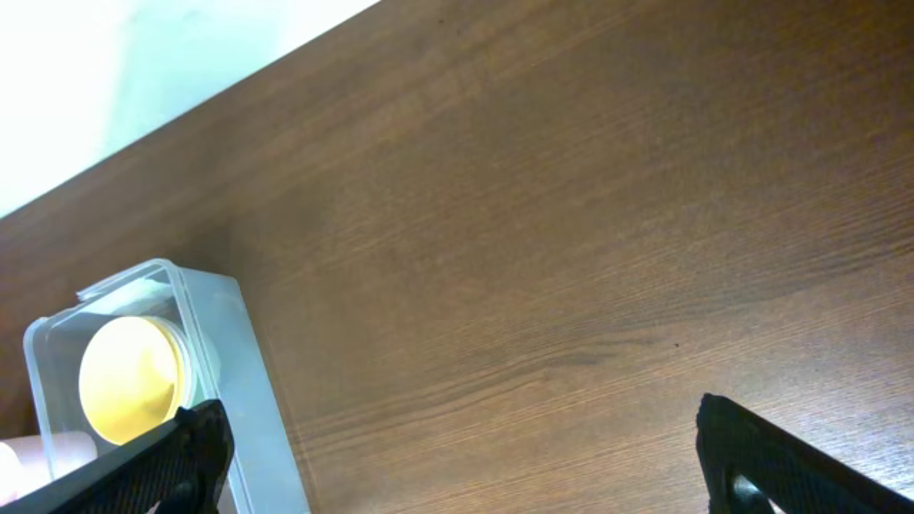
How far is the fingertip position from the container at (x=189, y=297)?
Roughly 391 mm.
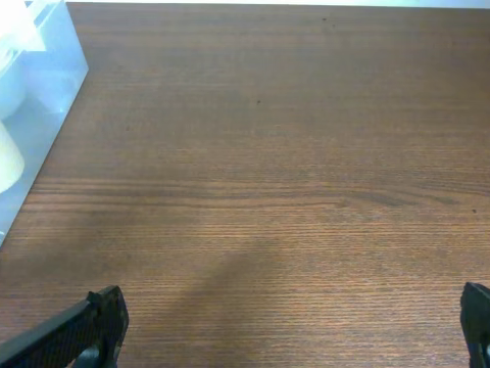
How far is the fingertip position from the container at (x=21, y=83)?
Roughly 293 mm.
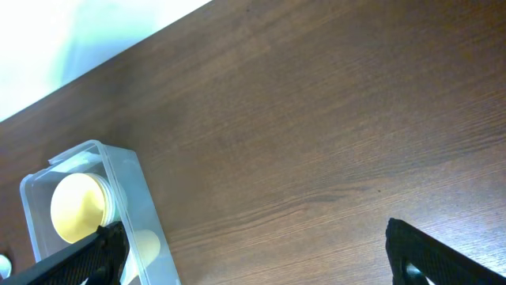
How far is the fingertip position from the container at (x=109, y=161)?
Roughly 391 mm.
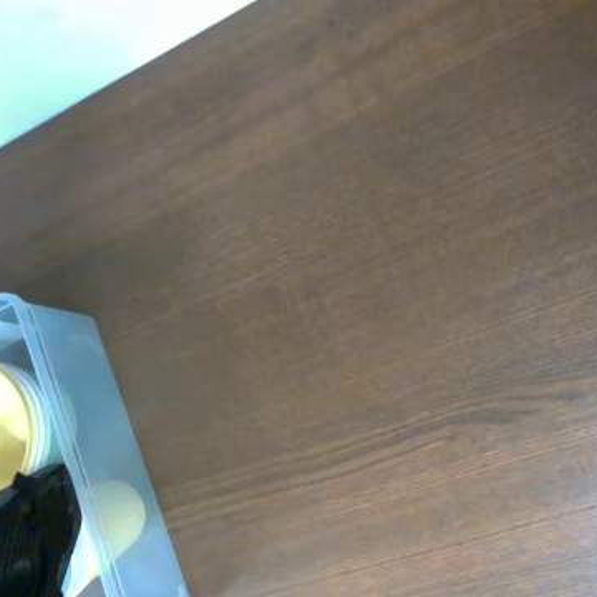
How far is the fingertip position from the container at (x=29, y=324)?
Roughly 393 mm.
